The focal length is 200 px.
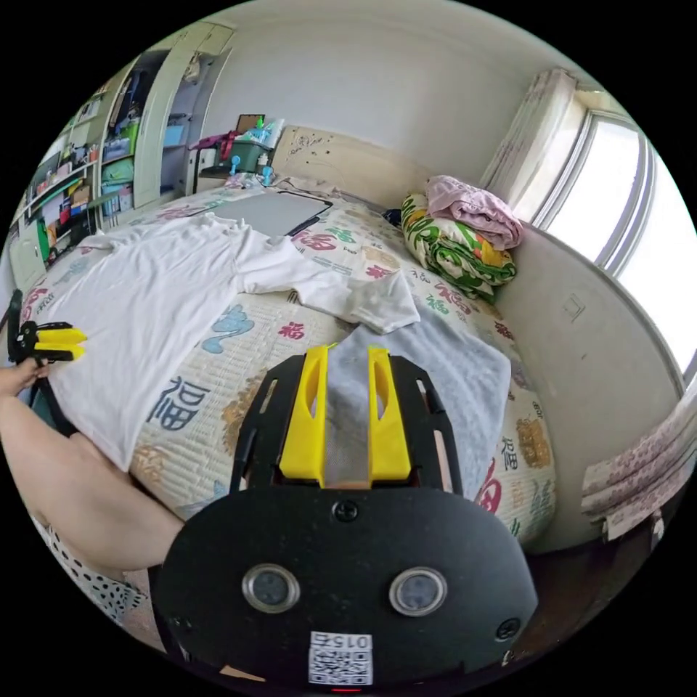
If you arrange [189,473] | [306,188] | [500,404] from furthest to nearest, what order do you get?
[306,188]
[500,404]
[189,473]

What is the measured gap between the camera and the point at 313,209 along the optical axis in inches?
73.32

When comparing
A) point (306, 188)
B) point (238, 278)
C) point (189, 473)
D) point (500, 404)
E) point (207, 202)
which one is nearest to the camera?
point (189, 473)

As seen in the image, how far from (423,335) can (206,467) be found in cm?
75.8

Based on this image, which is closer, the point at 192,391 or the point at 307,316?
the point at 192,391

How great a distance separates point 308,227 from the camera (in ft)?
4.839

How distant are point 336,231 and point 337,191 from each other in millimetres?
1946

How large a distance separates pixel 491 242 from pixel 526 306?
2.276ft

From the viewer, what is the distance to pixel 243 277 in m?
0.793

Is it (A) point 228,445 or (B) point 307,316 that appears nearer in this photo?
(A) point 228,445

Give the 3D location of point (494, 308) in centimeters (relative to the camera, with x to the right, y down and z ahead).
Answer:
(158.4, -49.5, 180.1)

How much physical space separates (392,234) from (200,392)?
8.051 ft

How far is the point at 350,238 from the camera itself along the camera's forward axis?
1.587 meters

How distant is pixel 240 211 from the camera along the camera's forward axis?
1.341m

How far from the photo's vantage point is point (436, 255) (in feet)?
5.214

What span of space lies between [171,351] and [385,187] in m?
3.784

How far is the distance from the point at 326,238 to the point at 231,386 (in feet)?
4.318

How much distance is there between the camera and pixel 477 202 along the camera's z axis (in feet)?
4.362

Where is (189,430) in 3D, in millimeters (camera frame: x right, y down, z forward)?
(-406, 197, 427)

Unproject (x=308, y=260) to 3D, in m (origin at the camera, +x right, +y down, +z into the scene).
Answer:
(-0.206, -0.537, 1.082)

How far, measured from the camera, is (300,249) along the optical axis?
1.169 m

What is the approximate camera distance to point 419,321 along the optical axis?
708mm
